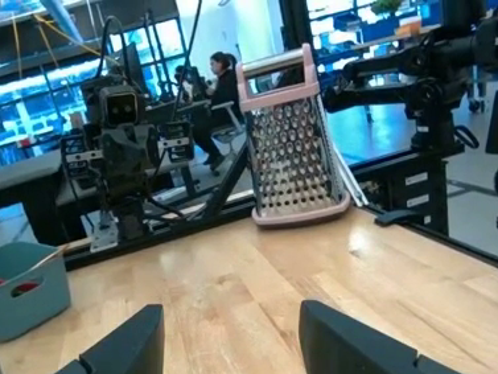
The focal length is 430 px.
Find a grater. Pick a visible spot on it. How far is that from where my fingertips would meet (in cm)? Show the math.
Where the fingertips would meet: pixel (228, 317), depth ≈ 11.0 cm
Grater: pixel (307, 187), depth ≈ 66.4 cm
Ahead = object depth - fingertip depth = 66.4 - 11.0 = 55.4 cm
Right of the fingertips ≈ 17.4 cm
Down from the fingertips ≈ -10.5 cm
Distance = √(ahead² + right² + down²) = √(55.4² + 17.4² + (-10.5)²) = 59.0 cm
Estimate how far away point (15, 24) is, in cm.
386.6
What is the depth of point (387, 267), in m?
0.489
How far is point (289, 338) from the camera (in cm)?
41.6
